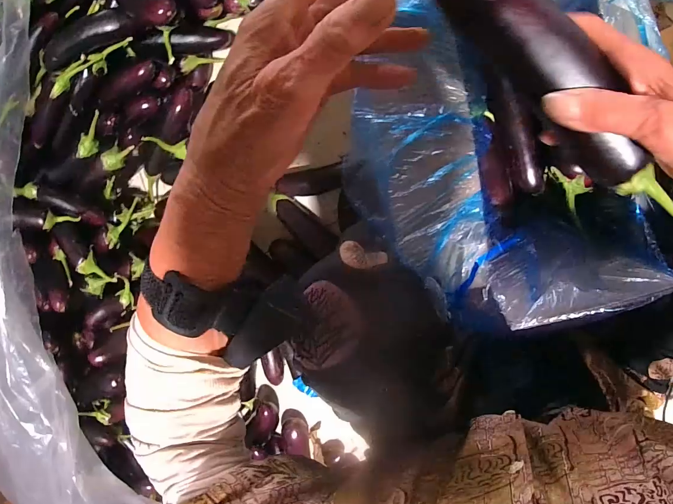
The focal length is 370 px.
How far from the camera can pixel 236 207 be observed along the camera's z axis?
0.586 feet

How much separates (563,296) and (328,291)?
183mm

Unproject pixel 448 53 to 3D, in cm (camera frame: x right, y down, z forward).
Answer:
(10.3, -19.3, 30.3)

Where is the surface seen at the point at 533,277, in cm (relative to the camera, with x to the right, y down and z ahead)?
(17.5, 2.3, 29.2)

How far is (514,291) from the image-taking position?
271mm

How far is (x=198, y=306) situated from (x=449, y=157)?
0.802 ft

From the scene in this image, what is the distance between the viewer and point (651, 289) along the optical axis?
0.730 ft

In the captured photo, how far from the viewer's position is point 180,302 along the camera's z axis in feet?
0.61

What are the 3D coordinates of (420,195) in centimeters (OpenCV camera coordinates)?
(7.5, -5.1, 32.2)

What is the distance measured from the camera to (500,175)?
40.7cm

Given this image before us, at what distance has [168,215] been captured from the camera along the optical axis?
0.17 metres

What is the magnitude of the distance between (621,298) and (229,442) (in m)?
0.33

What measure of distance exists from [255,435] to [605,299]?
76.8cm

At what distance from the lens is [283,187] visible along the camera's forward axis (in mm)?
633

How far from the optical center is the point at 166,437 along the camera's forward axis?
0.693ft

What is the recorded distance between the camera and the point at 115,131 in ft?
1.89
